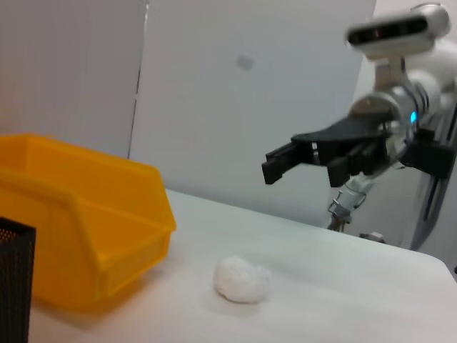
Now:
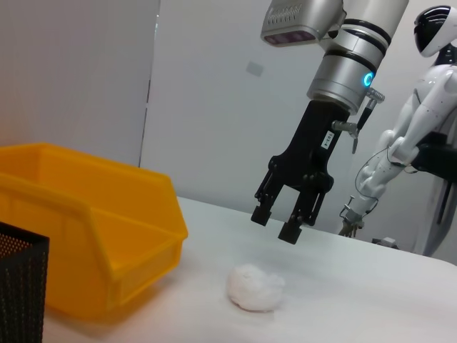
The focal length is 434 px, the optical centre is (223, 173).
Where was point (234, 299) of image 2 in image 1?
[221, 291]
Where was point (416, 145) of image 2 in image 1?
[404, 141]
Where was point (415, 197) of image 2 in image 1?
[402, 193]
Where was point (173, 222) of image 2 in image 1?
[161, 214]
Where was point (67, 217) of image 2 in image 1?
[54, 208]
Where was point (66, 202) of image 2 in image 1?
[53, 193]
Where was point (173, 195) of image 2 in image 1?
[162, 187]
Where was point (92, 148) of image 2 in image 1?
[81, 139]
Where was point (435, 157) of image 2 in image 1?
[422, 153]
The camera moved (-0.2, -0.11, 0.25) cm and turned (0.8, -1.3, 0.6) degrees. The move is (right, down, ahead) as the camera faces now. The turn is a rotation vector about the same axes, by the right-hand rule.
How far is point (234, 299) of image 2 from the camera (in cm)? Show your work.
In image 1: (221, 291)
Lens distortion: small
Without the rotation = (221, 291) rotated by (-0.8, 1.3, -0.6) degrees = (232, 298)
Shift in x = 232 − 234 = -2 px, too small to triangulate
Depth by eye ≈ 47.0 cm
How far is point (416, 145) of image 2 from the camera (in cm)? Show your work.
In image 1: (404, 141)
Lens distortion: small
Without the rotation = (404, 141) rotated by (-0.8, 1.3, -0.6) degrees = (415, 145)
Shift in x = 415 − 416 = -1 px, too small to triangulate
Depth by eye ≈ 179.7 cm
